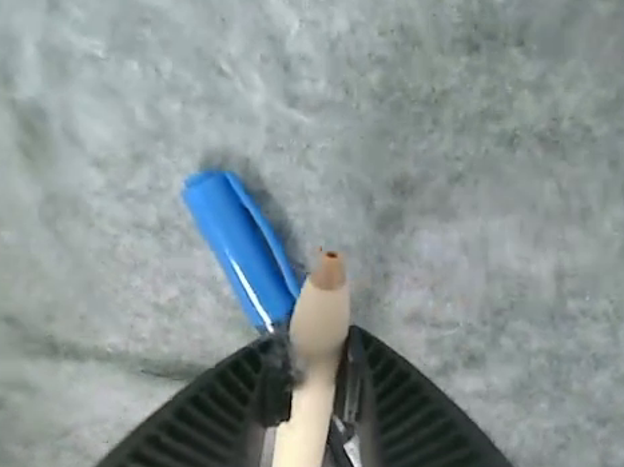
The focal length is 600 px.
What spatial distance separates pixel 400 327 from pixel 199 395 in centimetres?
7.0

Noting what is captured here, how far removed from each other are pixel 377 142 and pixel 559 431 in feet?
0.312

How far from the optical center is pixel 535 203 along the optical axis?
0.147m

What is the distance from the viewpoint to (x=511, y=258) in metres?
0.152

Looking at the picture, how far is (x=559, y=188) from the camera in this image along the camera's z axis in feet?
0.476

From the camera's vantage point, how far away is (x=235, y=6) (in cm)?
14.6

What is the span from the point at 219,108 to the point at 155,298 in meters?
0.056

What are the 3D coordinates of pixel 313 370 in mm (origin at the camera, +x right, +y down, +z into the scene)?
(0, 30, 131)

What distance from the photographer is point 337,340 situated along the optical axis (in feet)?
0.423

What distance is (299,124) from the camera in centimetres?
15.1

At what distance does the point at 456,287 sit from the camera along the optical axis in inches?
6.15

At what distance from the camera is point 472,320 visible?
0.519 ft

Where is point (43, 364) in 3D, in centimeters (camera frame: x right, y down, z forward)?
(-7.9, 3.9, 18.3)

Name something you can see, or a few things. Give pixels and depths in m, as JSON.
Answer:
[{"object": "beige pen", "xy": [312, 312], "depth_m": 0.125}]
